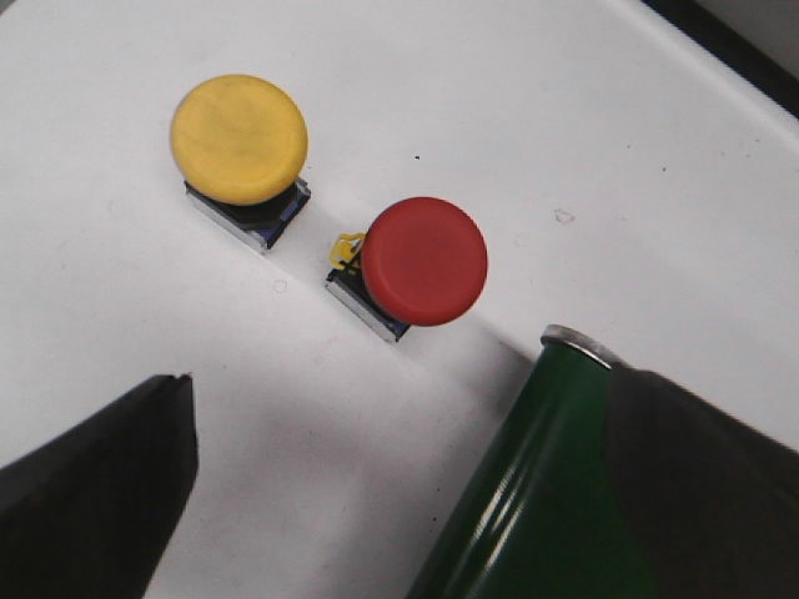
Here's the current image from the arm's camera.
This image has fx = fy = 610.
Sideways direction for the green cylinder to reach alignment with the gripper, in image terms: left.
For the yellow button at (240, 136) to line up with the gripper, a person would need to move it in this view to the right.
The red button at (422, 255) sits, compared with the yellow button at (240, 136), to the right in the photo.
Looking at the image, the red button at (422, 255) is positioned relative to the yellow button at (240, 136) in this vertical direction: down.
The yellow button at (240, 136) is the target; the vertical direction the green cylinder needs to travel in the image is up.
